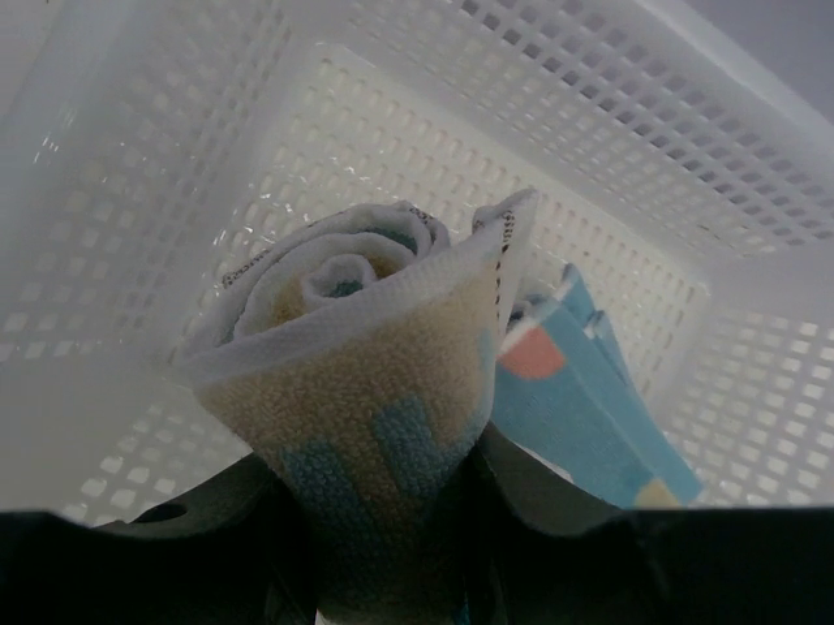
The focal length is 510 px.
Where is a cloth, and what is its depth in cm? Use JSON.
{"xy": [343, 352], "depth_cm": 7.8}
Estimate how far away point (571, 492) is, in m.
0.079
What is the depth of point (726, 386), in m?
0.273
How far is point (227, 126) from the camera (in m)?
0.234
